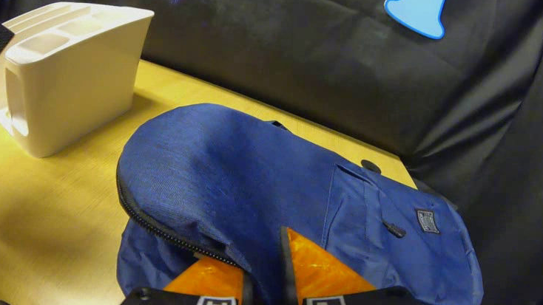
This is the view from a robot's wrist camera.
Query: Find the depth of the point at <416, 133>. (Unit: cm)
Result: 48.0
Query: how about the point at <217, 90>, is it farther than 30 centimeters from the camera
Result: yes
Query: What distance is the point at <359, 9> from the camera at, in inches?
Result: 13.4
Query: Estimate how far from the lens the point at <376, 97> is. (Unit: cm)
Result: 44.9
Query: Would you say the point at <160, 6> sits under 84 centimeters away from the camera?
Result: yes
